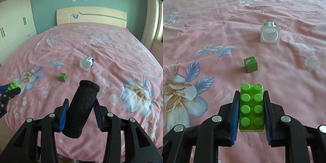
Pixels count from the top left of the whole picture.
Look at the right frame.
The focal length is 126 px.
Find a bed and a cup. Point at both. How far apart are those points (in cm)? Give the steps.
Bed: at (285, 78), depth: about 31.6 cm
Cup: at (270, 35), depth: about 40.0 cm
Difference in the image plane: about 13.3 cm
Depth difference = 40.0 - 31.6 = 8.4 cm
Distance = sqrt(difference in the image plane^2 + depth difference^2) = sqrt(13.3^2 + 8.4^2) = 15.7 cm
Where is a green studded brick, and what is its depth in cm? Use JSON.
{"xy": [251, 108], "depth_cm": 10.0}
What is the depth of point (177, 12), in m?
0.77
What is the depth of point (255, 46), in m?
0.41
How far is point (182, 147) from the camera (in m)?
0.05
